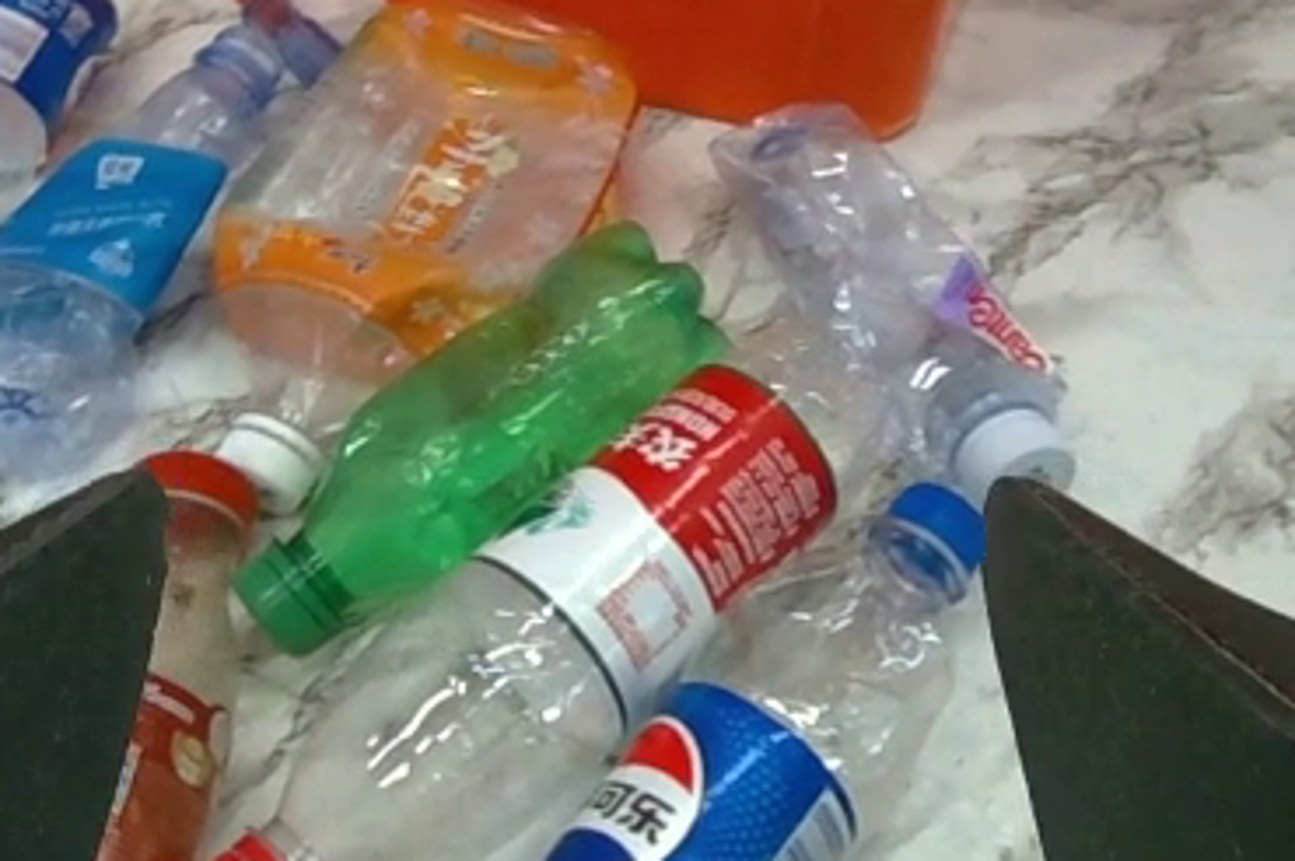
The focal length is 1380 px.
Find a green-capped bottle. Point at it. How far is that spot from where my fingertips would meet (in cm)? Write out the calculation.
Where the fingertips would meet: at (572, 509), depth ≈ 14.9 cm
Green-capped bottle: at (456, 449), depth ≈ 38.4 cm
Forward = object depth − fingertip depth = 38.4 − 14.9 = 23.5 cm
Right of the fingertips ≈ -4.3 cm
Down from the fingertips ≈ 1.3 cm
Total distance = √(forward² + right² + down²) = √(23.5² + (-4.3)² + 1.3²) = 23.9 cm
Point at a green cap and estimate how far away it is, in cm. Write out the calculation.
Location: (292, 596)
Edges: (266, 553), (326, 643)
Size in the image = √((326 − 266)² + (643 − 553)²) = 108 px
Actual size ≈ 3.1 cm
Distance = focal length × actual size ÷ size in the image = 1380 × 3.1 ÷ 108 = 39.6 cm
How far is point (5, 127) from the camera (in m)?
0.501
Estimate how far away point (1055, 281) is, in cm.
49.8
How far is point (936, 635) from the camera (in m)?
0.352
